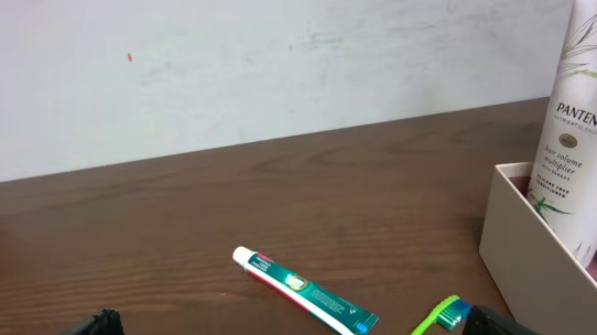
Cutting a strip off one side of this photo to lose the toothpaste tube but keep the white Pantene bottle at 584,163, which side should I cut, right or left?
Left.
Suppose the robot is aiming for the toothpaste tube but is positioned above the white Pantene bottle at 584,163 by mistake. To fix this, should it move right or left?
Left.
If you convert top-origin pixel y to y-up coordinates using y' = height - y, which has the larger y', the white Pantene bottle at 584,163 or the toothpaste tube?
The white Pantene bottle.
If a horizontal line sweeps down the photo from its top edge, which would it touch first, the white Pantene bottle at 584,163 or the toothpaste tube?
The white Pantene bottle.
